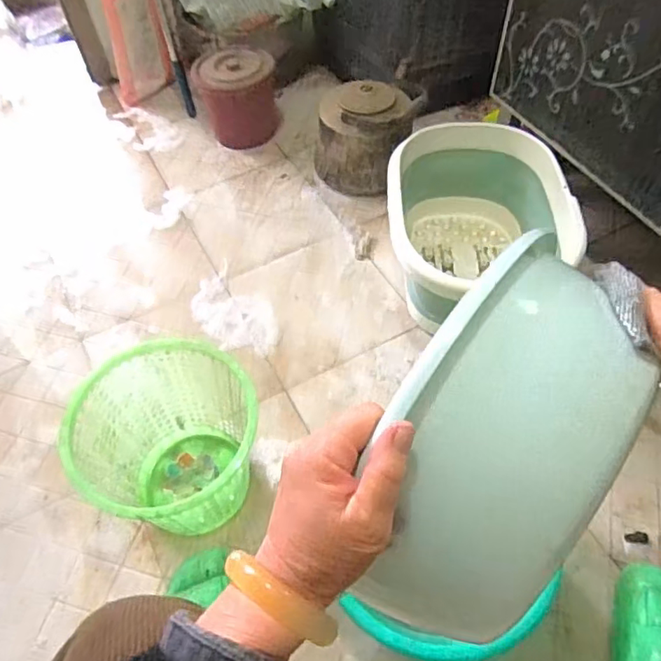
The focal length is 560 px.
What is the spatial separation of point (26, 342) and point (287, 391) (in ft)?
1.832

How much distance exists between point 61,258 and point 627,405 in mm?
1234

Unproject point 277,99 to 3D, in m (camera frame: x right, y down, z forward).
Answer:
(-0.156, -0.685, 1.658)

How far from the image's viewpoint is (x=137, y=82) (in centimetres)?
162.4

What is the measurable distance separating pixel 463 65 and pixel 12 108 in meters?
1.301

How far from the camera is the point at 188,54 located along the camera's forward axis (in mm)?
1675

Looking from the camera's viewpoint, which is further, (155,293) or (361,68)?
(361,68)

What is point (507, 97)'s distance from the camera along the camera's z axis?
1228mm

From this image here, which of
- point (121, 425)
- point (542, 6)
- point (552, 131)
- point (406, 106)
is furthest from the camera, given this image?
point (406, 106)

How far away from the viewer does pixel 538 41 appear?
3.505 ft

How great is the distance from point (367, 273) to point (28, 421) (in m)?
0.730

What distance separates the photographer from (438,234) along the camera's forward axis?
1.291 m

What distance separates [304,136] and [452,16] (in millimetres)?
475

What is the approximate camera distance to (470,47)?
1474mm

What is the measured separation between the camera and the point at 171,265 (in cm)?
125.1

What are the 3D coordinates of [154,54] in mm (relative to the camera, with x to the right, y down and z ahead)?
(-499, -783, 1588)

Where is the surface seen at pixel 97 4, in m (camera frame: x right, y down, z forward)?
(-0.626, -0.876, 1.506)

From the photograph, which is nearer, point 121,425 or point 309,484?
point 309,484

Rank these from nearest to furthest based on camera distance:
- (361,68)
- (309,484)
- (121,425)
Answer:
(309,484) → (121,425) → (361,68)

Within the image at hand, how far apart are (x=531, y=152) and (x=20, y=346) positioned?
1.106 metres

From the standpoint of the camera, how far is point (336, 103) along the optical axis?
129.6 centimetres

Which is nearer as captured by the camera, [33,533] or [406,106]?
[33,533]

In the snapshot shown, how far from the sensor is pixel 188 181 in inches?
56.71
